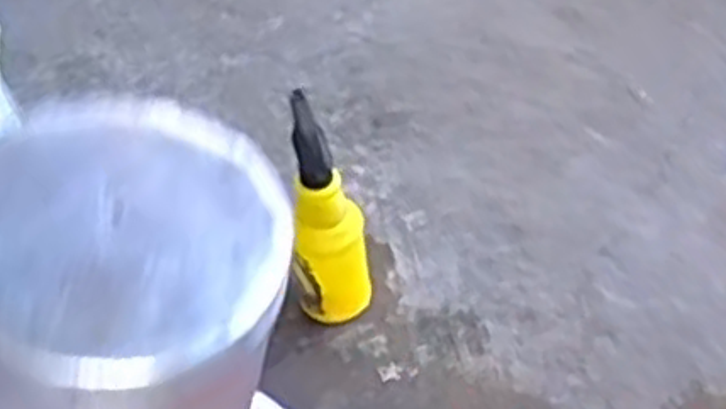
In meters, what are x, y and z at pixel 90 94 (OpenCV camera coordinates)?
(-0.361, -0.146, 1.396)

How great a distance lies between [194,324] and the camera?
21.5 cm

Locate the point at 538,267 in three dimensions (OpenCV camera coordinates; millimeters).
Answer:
(186, 67, 1103)

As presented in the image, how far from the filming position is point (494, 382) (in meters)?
1.01

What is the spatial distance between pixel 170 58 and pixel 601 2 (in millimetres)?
600

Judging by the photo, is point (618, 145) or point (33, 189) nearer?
point (33, 189)

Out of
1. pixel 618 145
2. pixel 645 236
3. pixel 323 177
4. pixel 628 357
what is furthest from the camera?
pixel 618 145

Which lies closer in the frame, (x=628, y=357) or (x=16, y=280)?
(x=16, y=280)

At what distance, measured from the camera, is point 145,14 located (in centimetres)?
154.7

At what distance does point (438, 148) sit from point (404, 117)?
0.266ft

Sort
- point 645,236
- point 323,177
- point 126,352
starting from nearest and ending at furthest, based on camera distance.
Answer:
point 126,352
point 323,177
point 645,236

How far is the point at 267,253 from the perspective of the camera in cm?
23.2

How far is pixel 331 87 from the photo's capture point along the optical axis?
1.37 meters

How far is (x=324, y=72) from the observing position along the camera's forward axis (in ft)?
4.57

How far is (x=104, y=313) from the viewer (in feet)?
0.69

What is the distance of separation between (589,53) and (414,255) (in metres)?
0.41

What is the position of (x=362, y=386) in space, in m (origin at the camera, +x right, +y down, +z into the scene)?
(-0.001, 0.177, 1.014)

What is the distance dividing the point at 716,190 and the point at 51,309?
3.526ft

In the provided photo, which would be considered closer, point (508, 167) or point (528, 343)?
point (528, 343)

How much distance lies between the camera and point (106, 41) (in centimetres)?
146.0

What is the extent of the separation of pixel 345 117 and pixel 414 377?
41.8 cm

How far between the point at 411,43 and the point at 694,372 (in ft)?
2.02

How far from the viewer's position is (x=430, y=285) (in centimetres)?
110.3
